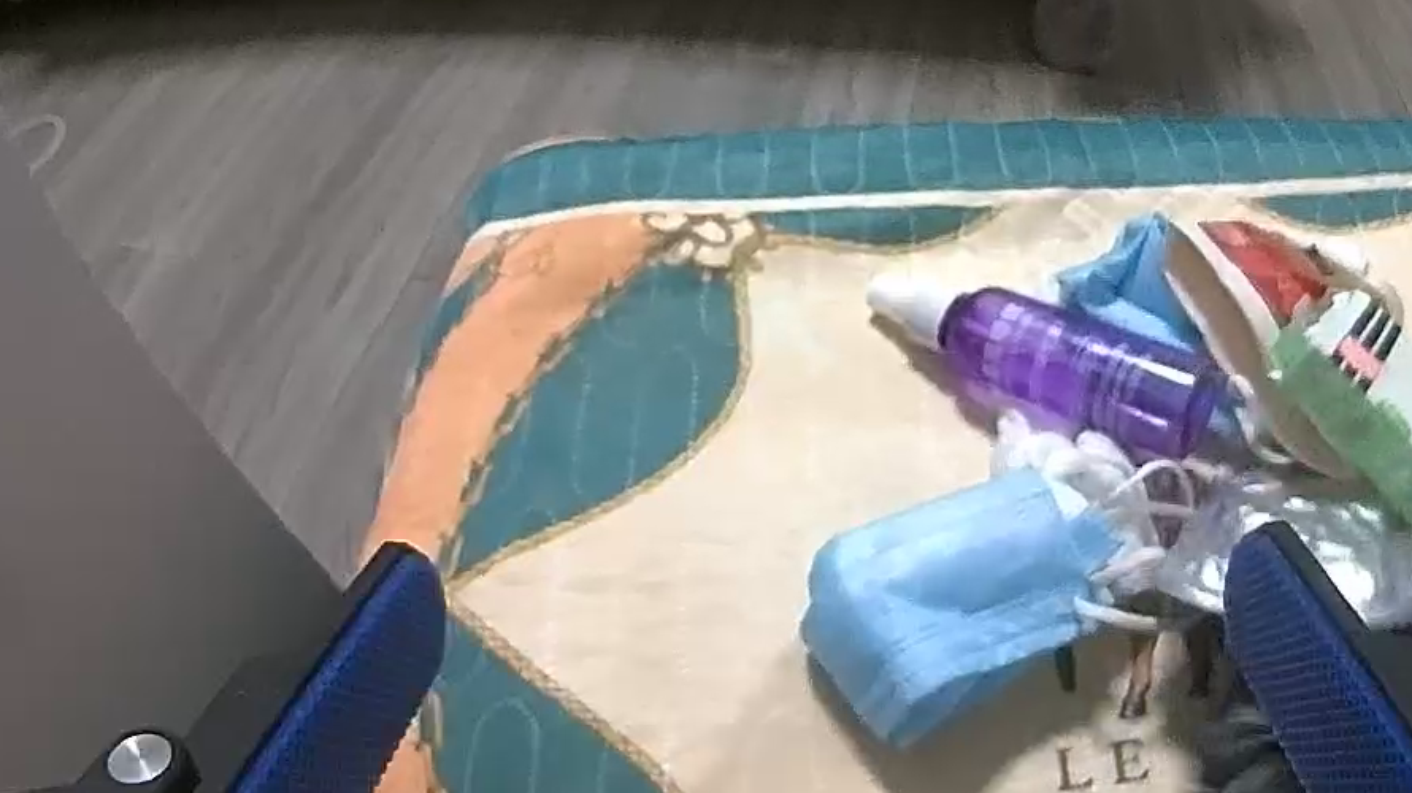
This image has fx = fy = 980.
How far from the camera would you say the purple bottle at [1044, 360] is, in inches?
11.7 inches.
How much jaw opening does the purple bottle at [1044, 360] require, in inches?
1.3 inches.
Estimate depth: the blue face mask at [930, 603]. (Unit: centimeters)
23.4 centimeters.
